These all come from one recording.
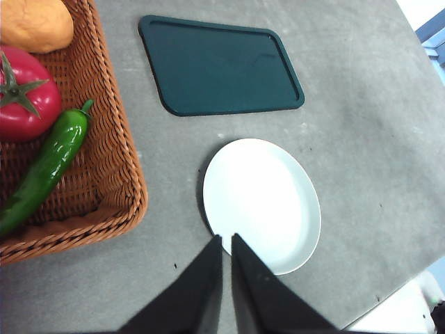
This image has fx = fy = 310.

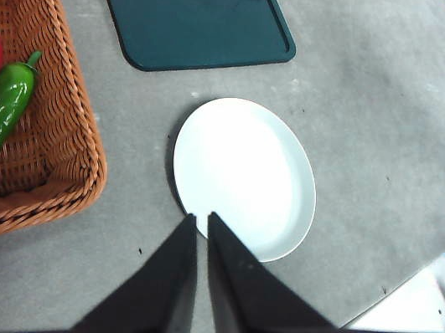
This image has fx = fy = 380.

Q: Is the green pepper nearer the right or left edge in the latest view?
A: left
